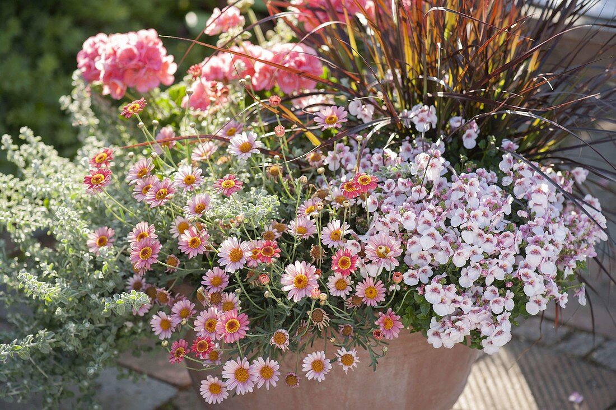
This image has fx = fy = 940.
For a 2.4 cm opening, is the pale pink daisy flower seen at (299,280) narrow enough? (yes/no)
no

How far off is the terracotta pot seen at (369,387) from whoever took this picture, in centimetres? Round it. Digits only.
107

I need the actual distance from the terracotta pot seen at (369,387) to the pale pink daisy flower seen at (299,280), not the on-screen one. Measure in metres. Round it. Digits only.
0.19

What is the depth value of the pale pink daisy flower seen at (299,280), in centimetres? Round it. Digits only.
97

